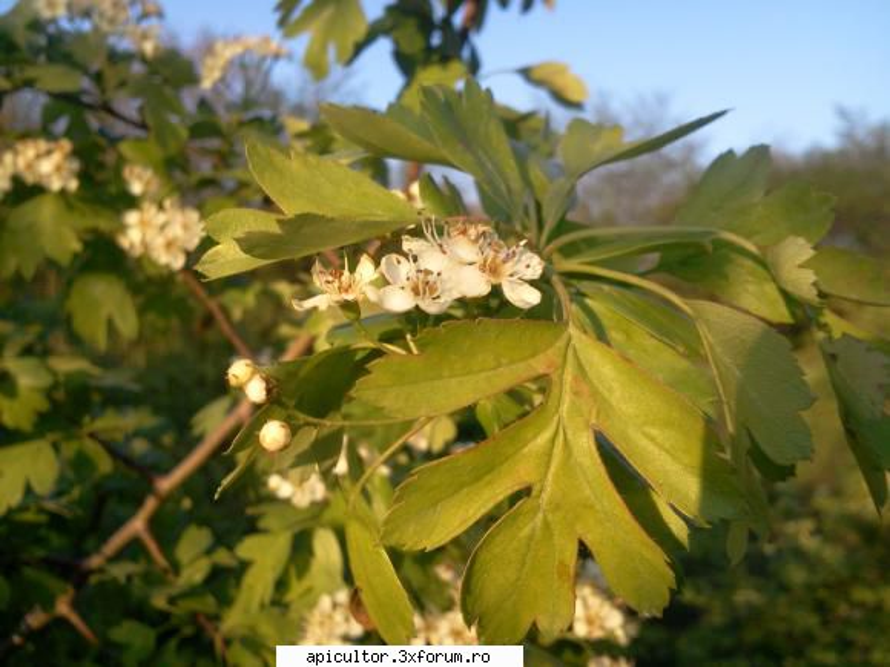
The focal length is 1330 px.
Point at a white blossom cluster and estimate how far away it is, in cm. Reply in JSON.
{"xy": [435, 273], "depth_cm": 20.5}
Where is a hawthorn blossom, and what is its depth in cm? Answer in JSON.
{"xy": [341, 285], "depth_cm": 20.9}
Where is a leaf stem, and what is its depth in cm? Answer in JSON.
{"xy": [385, 457], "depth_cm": 20.4}
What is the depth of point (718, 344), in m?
0.21
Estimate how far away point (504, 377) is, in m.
0.20
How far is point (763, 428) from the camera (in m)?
0.20
